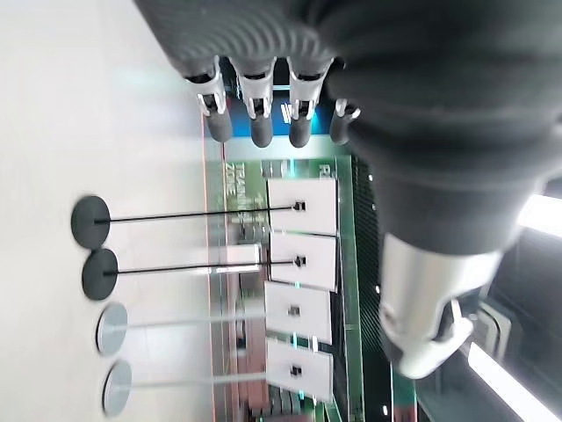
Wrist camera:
Of the spot at 388,300 and the spot at 481,105, the one in front from the camera's view is the spot at 481,105.
As the crow flies, the spot at 481,105 to the spot at 114,210 is one thousand three hundred eight millimetres.
The range from the camera to the spot at 309,92 is one hundred thirty-seven millimetres.
Between the spot at 385,302 and the spot at 309,92, the distance is one hundred eight millimetres.
The z-distance from the camera to the spot at 212,24 is sixty-eight millimetres.
The spot at 414,348 is at a depth of seventy-four millimetres.
